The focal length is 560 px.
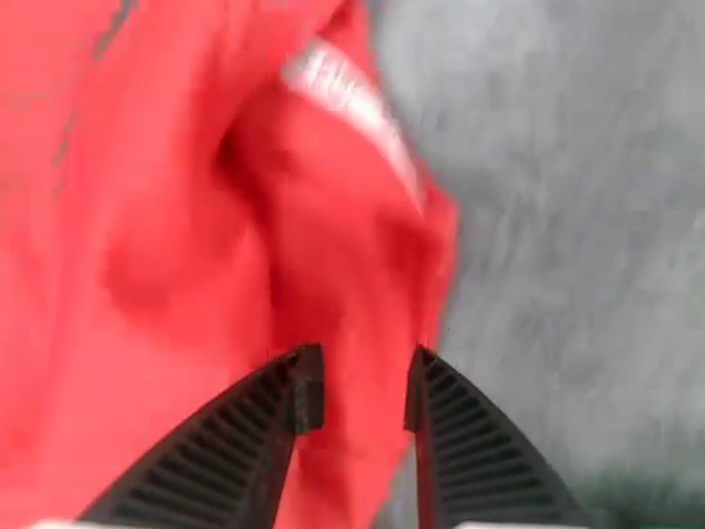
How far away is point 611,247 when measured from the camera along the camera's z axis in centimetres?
16.9

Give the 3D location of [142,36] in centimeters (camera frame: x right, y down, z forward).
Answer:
(-5.3, -5.7, 14.3)

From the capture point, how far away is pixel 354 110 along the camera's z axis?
0.490 ft

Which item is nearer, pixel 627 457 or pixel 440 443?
pixel 440 443

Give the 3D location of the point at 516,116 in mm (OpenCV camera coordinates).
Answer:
(47, -42, 160)

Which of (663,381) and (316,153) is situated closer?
(316,153)

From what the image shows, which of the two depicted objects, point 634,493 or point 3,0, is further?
point 634,493

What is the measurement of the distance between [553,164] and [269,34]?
0.287ft

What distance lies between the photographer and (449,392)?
11.2 cm

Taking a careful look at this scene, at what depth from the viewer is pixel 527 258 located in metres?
0.168

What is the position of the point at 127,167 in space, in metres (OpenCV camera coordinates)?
(-0.054, -0.023, 0.135)

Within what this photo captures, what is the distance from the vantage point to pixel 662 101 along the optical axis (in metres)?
0.163

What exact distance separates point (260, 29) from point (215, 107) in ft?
0.076

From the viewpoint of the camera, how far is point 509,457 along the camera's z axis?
0.093 meters

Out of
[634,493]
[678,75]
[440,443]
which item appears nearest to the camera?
[440,443]

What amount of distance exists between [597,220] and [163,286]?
12.5 centimetres

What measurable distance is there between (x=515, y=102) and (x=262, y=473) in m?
0.121

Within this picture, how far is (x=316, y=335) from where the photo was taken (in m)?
0.154

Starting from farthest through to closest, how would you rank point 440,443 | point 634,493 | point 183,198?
point 634,493, point 183,198, point 440,443

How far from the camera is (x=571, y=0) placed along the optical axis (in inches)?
6.13

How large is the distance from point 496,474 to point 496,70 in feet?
0.369

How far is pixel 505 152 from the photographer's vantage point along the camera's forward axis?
0.530 feet
